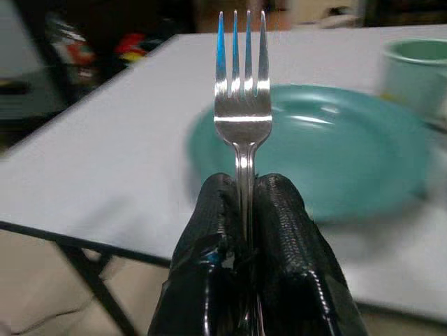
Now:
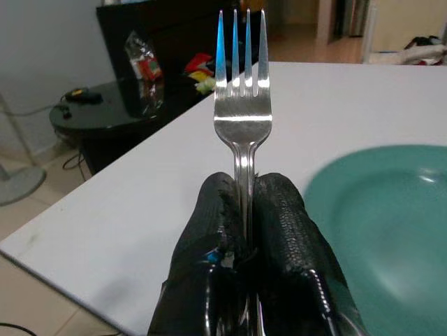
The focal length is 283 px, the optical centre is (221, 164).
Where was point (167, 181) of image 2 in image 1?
[95, 139]
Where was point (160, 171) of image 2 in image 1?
[88, 133]
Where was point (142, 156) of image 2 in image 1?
[71, 124]
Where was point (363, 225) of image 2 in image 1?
hidden
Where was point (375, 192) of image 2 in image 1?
hidden
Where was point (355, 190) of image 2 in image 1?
hidden
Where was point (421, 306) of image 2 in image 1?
hidden
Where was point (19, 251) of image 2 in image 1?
out of view
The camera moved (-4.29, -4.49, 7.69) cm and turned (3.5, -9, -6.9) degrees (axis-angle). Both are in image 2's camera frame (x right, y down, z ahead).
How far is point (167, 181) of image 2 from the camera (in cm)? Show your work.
Match in image 1: (95, 139)
Lens distortion: small
Without the rotation = (95, 139) rotated by (-3.5, 9, 6.9) degrees = (148, 146)
Shift in y = 146 - 181 = -35 px
Pixels from centre = 146 - 164 = -18 px
Depth = (focal length × move down - pixels from centre × move ahead) / shift = (283 × (-4.49) - (-18) × 7.69) / (-35) = (-1270.67 - (-138.42)) / (-35) = -1132.25 / (-35) = 32.4 cm
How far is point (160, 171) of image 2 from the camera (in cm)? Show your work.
Match in image 1: (88, 133)
Lens distortion: small
Without the rotation = (88, 133) rotated by (-3.5, 9, 6.9) degrees = (143, 139)
Shift in y = 139 - 171 = -32 px
Pixels from centre = 139 - 164 = -25 px
Depth = (focal length × move down - pixels from centre × move ahead) / shift = (283 × (-4.49) - (-25) × 7.69) / (-32) = (-1270.67 - (-192.25)) / (-32) = -1078.42 / (-32) = 33.7 cm
